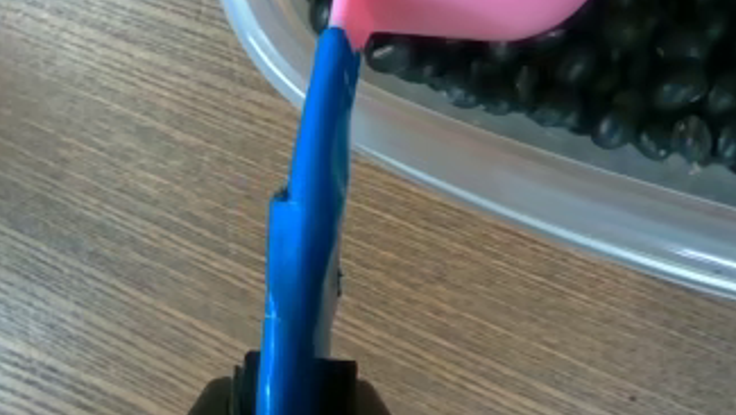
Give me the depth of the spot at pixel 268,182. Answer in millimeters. 195 millimeters
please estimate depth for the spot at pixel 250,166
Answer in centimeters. 19.5 centimeters
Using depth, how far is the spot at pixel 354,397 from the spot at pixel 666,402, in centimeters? 13.0 centimeters
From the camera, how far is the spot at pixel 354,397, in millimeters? 87 millimeters
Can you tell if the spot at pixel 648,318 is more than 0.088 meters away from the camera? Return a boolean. True
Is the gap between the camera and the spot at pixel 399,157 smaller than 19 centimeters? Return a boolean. True
